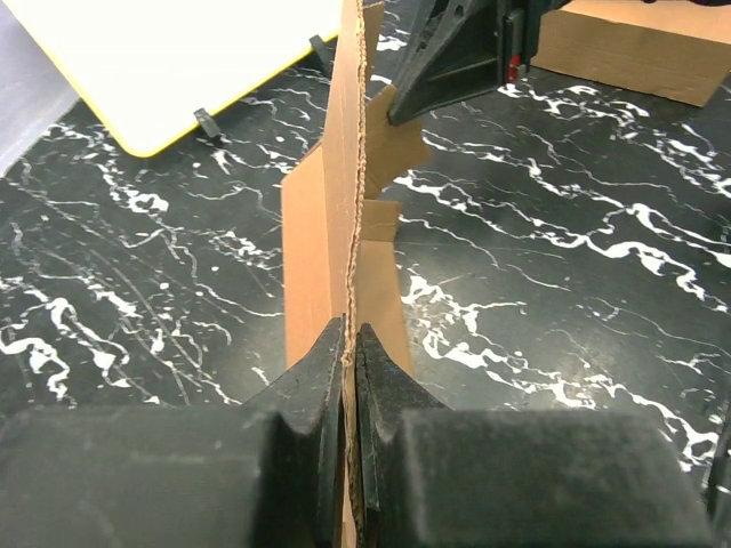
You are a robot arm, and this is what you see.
How far from the camera would you say the spot at 695,470 is in cm? approx. 30.9 centimeters
What's the distance between the spot at 42,335 and the spot at 135,329 in cm? approx. 8.8 centimeters
Find the distance between the spot at 723,280 and the camera. (in cm) approx. 36.2 centimeters
Could you tell me how far apart the spot at 90,483 and the spot at 695,470 really are in cm? approx. 39.6 centimeters
what depth is the spot at 90,483 at
(in cm) approx. 3.0 centimeters
Can you estimate how far the spot at 120,271 is from the spot at 723,280 in cm? approx. 52.6 centimeters
